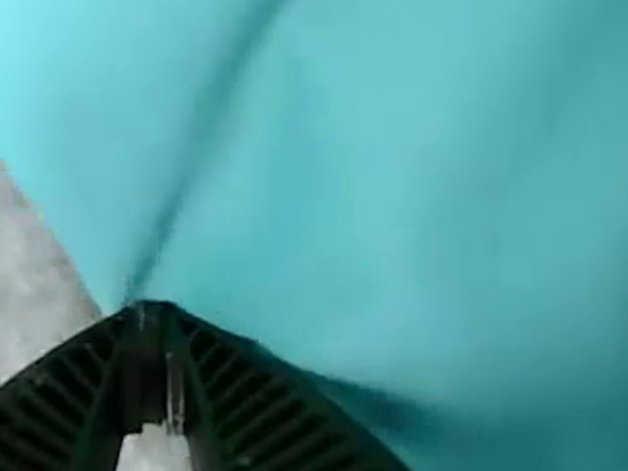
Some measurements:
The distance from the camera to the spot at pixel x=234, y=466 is 0.095 meters.
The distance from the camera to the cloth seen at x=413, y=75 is 0.120 meters.
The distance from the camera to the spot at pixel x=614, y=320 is 0.127 meters.
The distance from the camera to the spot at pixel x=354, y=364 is 0.128 meters.
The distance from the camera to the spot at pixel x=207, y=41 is 0.118 meters.
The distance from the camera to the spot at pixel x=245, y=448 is 0.097 meters.
